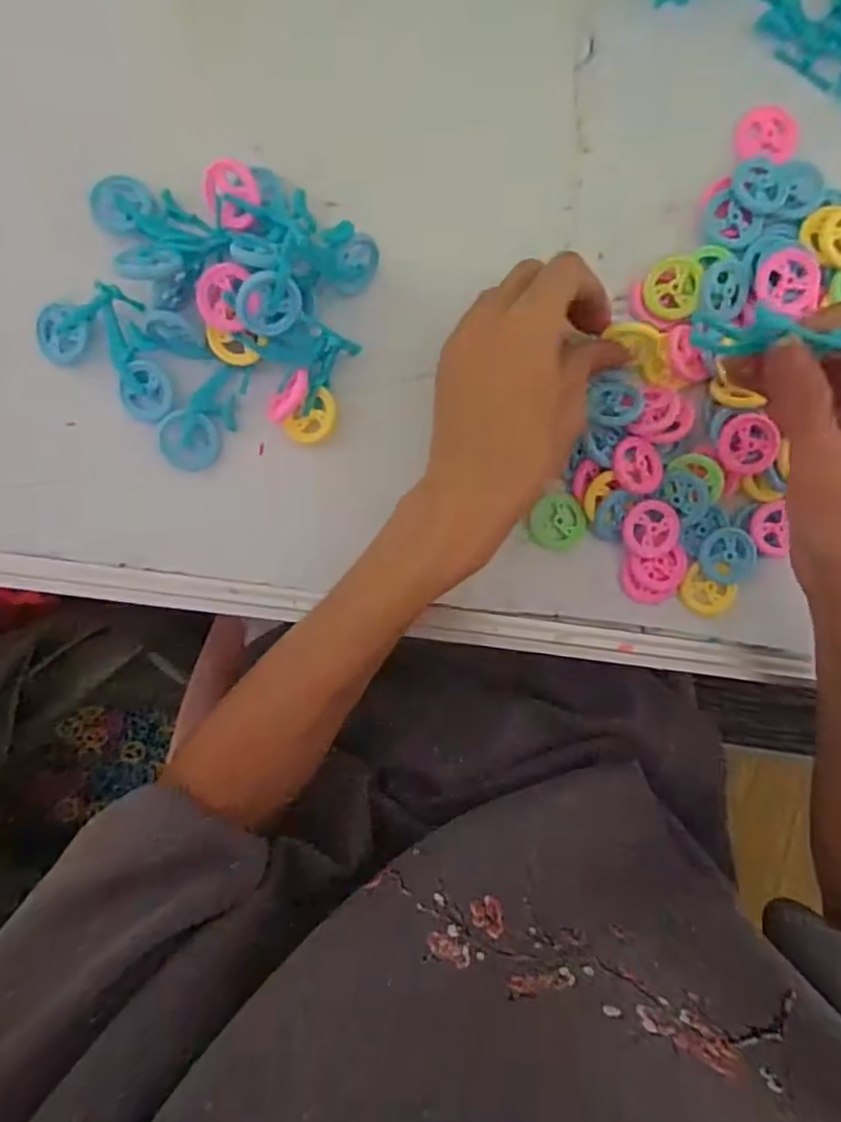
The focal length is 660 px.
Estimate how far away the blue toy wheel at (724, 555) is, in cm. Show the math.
Endpoints: (697, 556), (758, 556)
Physical size ~ 3.2 cm
Size in the image = 758 - 697 = 61 px
Depth = focal length * physical size / size in the image = 660 * 3.2 / 61 = 34.6 cm
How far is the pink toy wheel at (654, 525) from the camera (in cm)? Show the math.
Endpoints: (621, 528), (681, 528)
Physical size ~ 3.1 cm
Size in the image = 681 - 621 = 60 px
Depth = focal length * physical size / size in the image = 660 * 3.1 / 60 = 34.1 cm
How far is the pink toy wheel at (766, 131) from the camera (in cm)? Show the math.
Endpoints: (734, 134), (799, 134)
Physical size ~ 3.3 cm
Size in the image = 799 - 734 = 65 px
Depth = focal length * physical size / size in the image = 660 * 3.3 / 65 = 33.5 cm
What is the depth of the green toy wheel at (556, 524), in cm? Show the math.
Endpoints: (525, 523), (587, 523)
Physical size ~ 3.2 cm
Size in the image = 587 - 525 = 62 px
Depth = focal length * physical size / size in the image = 660 * 3.2 / 62 = 34.1 cm
